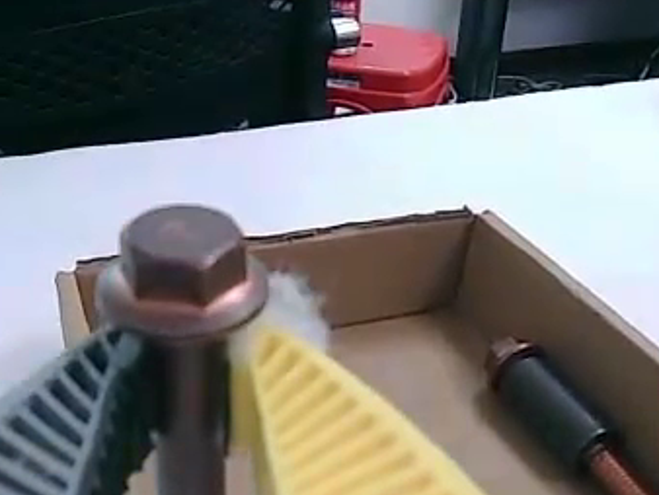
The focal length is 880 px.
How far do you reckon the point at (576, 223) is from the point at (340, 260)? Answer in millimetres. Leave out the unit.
165
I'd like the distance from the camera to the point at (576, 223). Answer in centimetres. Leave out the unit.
46.4
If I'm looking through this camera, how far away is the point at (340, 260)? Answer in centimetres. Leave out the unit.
35.2
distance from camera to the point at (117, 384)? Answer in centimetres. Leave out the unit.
11.2
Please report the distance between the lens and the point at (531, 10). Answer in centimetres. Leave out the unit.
231.9
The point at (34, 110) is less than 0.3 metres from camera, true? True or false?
false
